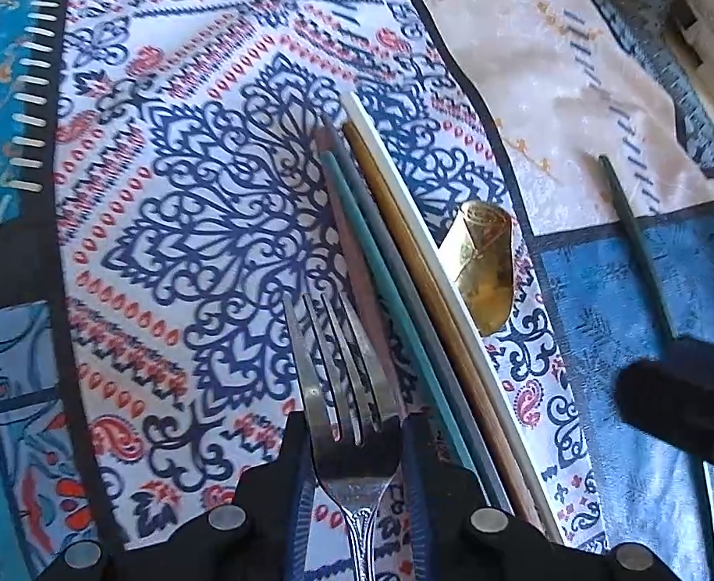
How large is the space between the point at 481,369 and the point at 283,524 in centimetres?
8.4

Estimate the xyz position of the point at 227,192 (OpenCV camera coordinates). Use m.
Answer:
(-0.044, -0.033, 0.157)

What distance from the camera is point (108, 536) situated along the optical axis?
115 millimetres

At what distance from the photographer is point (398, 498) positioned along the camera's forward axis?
0.143m

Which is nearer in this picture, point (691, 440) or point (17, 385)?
point (691, 440)

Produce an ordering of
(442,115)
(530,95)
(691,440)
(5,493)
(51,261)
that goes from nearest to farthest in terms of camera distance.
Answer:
(691,440) < (5,493) < (51,261) < (442,115) < (530,95)

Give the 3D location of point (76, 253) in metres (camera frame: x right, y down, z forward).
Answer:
(-0.091, -0.013, 0.137)

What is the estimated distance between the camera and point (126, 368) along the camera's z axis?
0.431ft

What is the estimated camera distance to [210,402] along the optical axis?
136 mm

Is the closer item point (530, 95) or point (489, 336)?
point (489, 336)

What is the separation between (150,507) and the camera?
0.122 m

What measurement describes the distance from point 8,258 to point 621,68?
33.3 cm

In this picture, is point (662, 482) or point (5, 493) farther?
point (662, 482)

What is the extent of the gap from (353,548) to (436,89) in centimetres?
18.0

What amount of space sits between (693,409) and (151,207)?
6.61 inches

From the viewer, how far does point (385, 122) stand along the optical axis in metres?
0.180

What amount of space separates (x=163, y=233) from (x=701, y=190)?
0.928ft

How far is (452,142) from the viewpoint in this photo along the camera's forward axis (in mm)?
186

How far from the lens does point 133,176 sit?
149 mm

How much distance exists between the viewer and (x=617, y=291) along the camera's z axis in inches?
7.70

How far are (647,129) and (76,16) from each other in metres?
0.307

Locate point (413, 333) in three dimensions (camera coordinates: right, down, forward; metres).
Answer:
(0.018, 0.013, 0.148)

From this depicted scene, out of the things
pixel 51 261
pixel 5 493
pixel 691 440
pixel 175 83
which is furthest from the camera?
pixel 175 83
